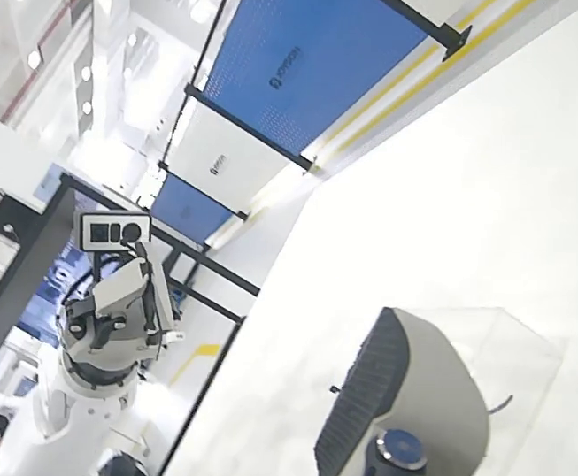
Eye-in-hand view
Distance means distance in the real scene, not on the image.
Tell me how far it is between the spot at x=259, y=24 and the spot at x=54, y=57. Around 3.33 m, point to point.
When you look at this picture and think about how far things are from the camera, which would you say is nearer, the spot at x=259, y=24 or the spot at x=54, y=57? That would be the spot at x=259, y=24.
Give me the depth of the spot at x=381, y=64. Roughly 2.32 m from the viewpoint.
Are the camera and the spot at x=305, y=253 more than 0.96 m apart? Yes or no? no
